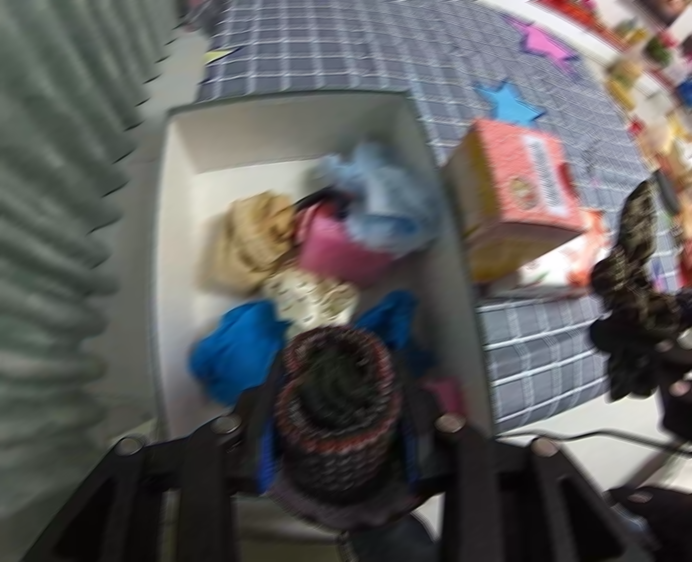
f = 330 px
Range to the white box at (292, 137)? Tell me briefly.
The camera is 0.28 m from the white box at (292, 137).
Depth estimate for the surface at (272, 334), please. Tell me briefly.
The camera is 0.23 m from the surface at (272, 334).
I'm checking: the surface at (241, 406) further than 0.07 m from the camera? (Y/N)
Y
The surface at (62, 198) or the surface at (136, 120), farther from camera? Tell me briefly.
It's the surface at (136, 120).
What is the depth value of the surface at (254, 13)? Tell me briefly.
Somewhere near 0.38 m.
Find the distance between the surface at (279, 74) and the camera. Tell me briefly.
0.35 m or so.
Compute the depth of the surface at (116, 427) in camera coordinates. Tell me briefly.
Roughly 0.69 m.
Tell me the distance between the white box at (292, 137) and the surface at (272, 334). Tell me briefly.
My estimate is 0.18 m.
